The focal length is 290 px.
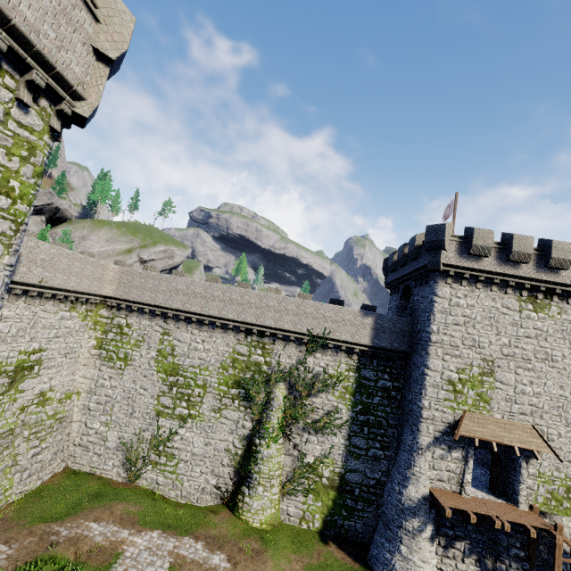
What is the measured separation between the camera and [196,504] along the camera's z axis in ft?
69.4

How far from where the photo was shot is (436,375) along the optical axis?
19.0 m

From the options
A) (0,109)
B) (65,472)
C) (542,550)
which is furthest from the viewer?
(65,472)

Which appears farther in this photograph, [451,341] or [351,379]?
[351,379]

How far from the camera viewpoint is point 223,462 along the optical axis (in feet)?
70.5

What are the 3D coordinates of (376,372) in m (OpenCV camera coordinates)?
(7.04, 6.70, 21.98)

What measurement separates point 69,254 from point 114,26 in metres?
14.8

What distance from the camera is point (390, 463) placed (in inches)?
828

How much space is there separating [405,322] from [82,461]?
27.0 metres

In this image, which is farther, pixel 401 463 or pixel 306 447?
pixel 306 447

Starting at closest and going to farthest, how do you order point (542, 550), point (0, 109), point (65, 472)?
point (0, 109) → point (542, 550) → point (65, 472)

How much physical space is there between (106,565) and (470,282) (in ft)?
88.4

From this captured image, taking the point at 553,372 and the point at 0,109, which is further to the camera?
the point at 553,372

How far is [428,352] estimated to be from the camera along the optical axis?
1923cm

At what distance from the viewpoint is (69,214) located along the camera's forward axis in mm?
57156

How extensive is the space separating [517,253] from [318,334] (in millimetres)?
14483

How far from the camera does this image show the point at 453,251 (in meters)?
19.6

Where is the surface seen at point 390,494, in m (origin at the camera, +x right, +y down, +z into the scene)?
(6.95, 13.88, 18.94)

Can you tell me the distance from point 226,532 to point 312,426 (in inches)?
332

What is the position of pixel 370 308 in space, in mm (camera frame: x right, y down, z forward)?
(7885, 2105, 26422)

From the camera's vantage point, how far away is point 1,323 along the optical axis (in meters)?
15.9

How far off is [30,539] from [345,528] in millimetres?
19028

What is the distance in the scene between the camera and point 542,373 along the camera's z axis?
18.7m
